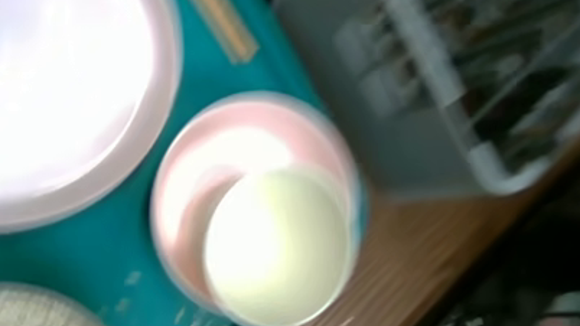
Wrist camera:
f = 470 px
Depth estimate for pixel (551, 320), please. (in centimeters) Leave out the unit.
37.8
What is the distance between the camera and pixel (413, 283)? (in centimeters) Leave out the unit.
35.6
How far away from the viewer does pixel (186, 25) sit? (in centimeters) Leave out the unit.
29.0
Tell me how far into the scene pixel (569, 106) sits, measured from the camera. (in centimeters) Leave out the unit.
31.8
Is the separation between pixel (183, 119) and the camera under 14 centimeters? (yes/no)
no
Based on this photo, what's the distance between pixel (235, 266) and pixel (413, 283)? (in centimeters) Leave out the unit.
15.4
